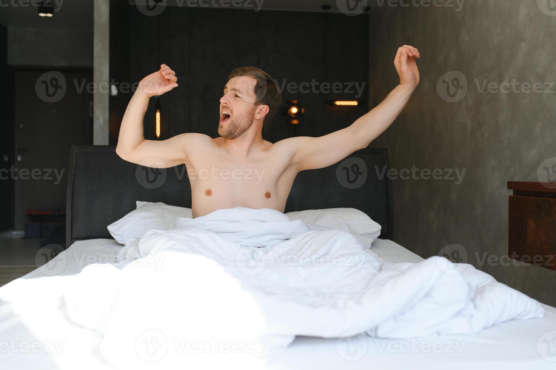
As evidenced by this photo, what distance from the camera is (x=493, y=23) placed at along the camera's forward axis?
2764mm

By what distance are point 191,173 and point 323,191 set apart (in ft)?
3.49

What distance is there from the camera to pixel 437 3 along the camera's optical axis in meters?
3.59

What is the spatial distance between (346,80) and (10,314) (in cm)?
452

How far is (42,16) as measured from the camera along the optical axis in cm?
546

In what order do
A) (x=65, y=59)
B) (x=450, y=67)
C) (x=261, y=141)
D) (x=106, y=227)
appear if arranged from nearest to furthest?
(x=261, y=141) < (x=106, y=227) < (x=450, y=67) < (x=65, y=59)

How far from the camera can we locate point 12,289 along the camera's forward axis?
4.55 feet

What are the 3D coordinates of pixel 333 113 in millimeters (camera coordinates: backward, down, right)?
(-5102, -784, 612)

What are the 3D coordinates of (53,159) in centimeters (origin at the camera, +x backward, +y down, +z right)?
(-638, -35, -308)

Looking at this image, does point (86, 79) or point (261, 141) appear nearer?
point (261, 141)

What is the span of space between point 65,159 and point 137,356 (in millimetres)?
6200

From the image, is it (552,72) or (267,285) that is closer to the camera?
(267,285)

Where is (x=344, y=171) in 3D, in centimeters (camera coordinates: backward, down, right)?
(-276, -8, 39)

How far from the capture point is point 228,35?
4.99 meters

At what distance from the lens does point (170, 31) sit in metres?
4.93

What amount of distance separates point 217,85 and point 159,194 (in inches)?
103

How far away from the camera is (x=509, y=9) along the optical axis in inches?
102

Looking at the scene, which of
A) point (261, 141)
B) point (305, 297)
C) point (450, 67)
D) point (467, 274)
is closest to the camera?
point (305, 297)

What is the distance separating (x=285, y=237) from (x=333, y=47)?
4006mm

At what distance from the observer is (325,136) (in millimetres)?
1799

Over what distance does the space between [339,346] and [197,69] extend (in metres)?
4.42

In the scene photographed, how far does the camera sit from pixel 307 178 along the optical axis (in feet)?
8.91
